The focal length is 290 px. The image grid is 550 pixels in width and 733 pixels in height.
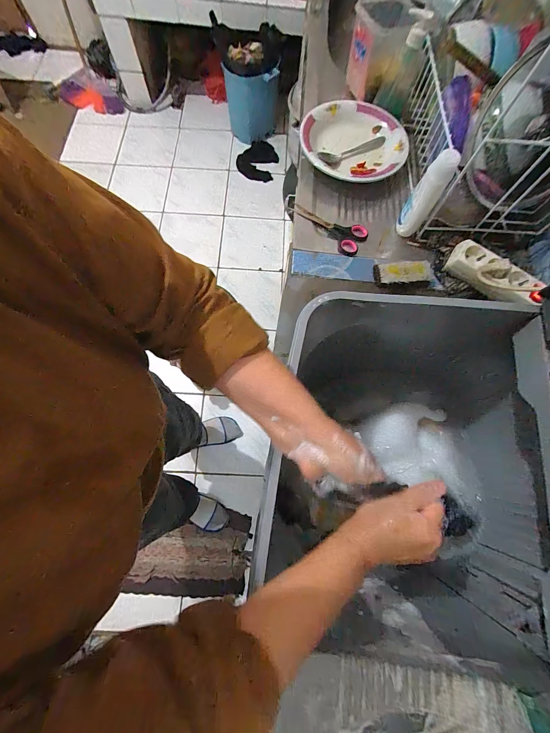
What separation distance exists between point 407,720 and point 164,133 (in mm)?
2303

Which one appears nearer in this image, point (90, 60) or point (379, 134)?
point (379, 134)

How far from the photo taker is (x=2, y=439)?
159 millimetres

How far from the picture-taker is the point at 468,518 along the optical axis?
1.904ft

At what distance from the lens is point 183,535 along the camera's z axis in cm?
105.7

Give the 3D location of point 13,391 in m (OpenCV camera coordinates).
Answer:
(-0.144, 0.014, 0.161)

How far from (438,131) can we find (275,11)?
1.29 meters

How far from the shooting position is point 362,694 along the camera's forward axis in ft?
0.92

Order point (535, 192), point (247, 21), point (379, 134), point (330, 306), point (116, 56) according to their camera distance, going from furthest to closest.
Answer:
1. point (116, 56)
2. point (247, 21)
3. point (379, 134)
4. point (535, 192)
5. point (330, 306)

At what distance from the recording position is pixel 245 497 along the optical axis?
43.64 inches

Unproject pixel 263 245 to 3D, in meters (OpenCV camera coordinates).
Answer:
(-0.058, -0.602, 1.461)

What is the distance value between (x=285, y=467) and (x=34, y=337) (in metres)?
0.53

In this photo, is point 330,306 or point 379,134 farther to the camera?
point 379,134

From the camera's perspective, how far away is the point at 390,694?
27.7 cm

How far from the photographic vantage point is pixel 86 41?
1625 millimetres

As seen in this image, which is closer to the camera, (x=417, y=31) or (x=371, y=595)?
(x=371, y=595)

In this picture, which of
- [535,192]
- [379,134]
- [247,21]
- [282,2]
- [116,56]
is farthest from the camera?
[116,56]

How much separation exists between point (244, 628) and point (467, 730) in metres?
0.24

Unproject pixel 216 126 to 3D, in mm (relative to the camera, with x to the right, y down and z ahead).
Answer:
(-323, -1329, 1619)

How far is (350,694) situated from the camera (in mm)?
279

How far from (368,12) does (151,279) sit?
2.478 feet

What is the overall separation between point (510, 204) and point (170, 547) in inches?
51.25

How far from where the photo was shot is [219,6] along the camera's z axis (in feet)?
4.53
